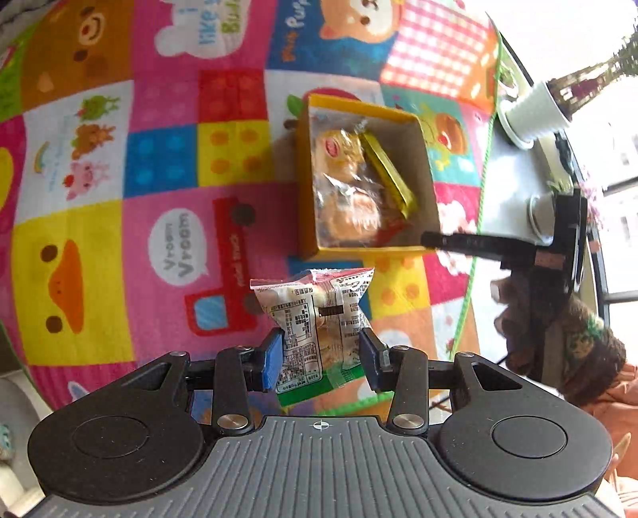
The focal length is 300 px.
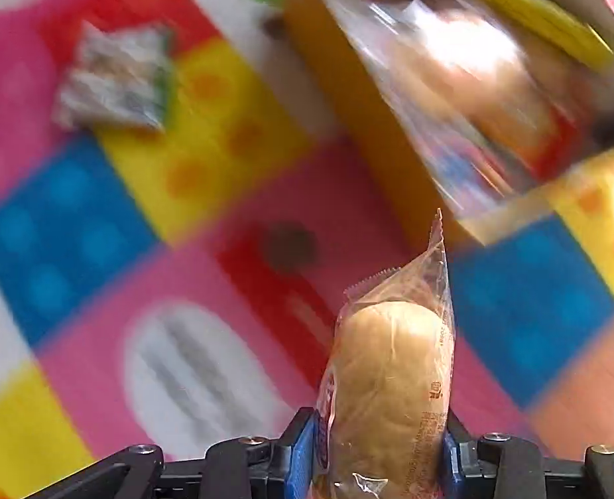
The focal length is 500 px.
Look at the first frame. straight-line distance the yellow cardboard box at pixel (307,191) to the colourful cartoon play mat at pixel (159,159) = 19.4 cm
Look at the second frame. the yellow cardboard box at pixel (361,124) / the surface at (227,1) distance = 13.8 cm
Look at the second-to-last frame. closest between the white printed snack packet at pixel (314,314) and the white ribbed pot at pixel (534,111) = The white printed snack packet
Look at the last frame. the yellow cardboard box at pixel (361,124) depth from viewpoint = 24.5 cm
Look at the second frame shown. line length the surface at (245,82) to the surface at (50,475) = 25.2 cm
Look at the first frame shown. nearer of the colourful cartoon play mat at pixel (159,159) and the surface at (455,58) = The colourful cartoon play mat at pixel (159,159)
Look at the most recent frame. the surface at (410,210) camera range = 23.8 cm
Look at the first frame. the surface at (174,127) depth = 32.7 cm
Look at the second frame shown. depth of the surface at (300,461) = 10.3 cm
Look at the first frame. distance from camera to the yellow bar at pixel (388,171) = 36.2 cm
